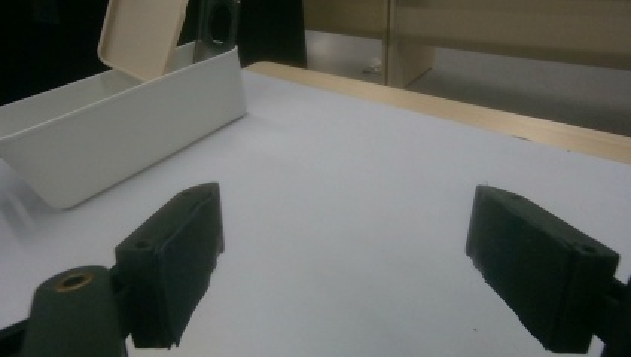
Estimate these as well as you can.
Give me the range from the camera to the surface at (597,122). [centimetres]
approximately 152.2 cm
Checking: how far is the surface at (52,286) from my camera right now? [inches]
approximately 2.3 in
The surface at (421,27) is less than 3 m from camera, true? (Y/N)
Y
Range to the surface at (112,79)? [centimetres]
approximately 41.1 cm
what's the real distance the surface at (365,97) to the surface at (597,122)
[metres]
approximately 1.609 m
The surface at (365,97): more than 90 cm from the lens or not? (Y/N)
N
